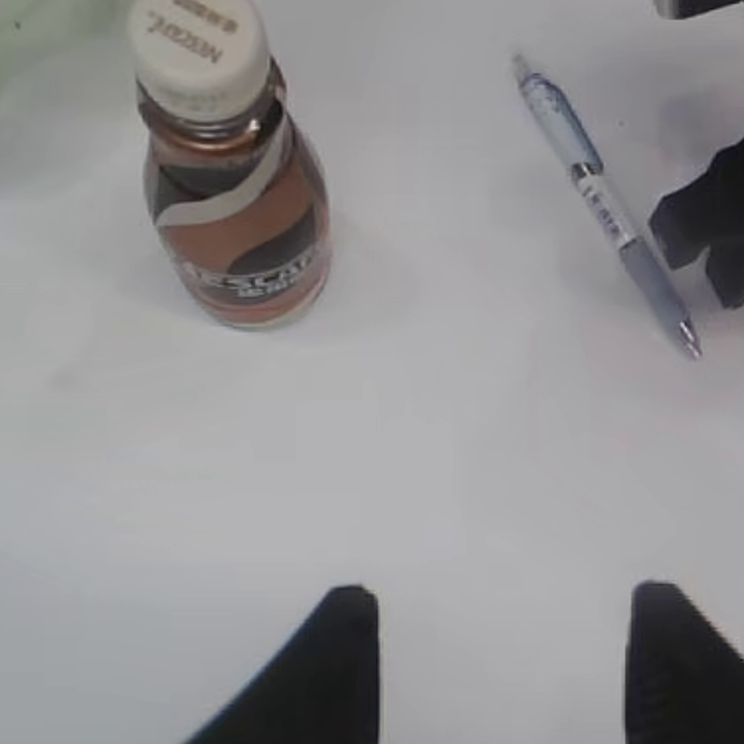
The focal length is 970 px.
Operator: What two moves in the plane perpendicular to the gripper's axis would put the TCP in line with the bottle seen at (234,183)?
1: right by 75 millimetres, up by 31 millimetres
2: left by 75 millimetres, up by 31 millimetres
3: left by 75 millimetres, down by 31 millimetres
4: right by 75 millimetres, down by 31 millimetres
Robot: 2: left by 75 millimetres, up by 31 millimetres
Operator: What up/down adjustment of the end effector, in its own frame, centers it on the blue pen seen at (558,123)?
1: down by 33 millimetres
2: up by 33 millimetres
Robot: 2: up by 33 millimetres
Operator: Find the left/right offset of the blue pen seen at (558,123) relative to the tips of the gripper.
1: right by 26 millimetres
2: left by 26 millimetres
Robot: 1: right by 26 millimetres
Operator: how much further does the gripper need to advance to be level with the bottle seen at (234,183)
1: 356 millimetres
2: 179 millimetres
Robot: 2: 179 millimetres
